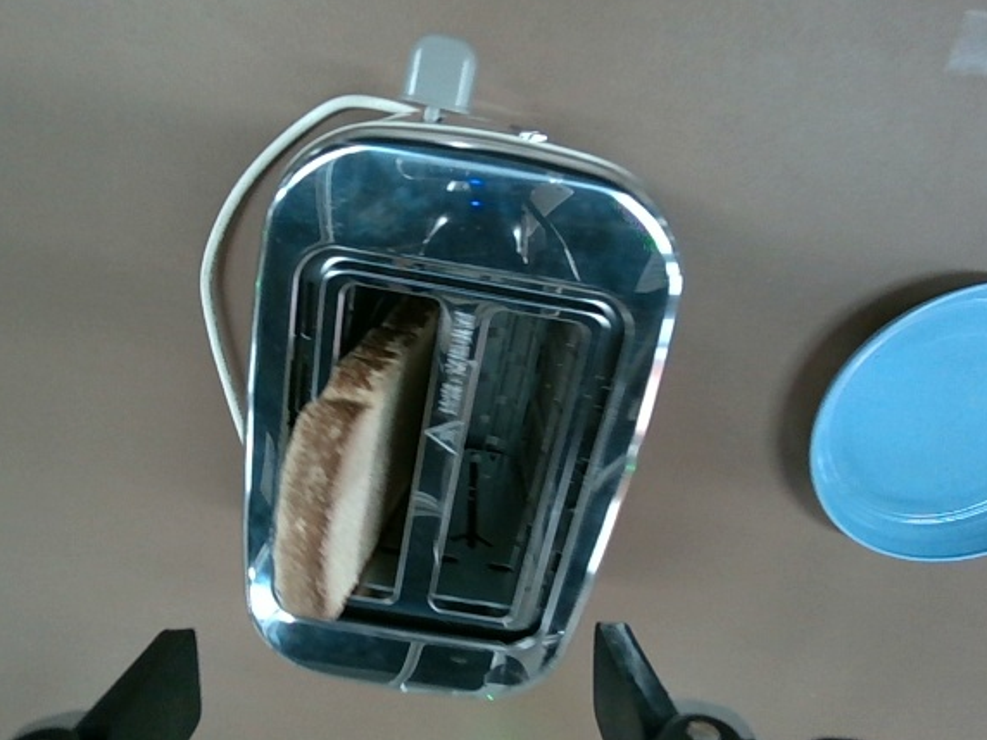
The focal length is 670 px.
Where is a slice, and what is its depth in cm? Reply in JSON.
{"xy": [347, 468], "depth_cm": 22.8}
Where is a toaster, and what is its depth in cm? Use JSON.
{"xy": [539, 252], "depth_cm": 22.5}
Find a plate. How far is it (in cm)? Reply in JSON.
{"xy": [899, 440], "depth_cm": 44.0}
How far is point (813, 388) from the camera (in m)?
0.436
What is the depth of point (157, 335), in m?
0.439
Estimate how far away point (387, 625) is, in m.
0.298
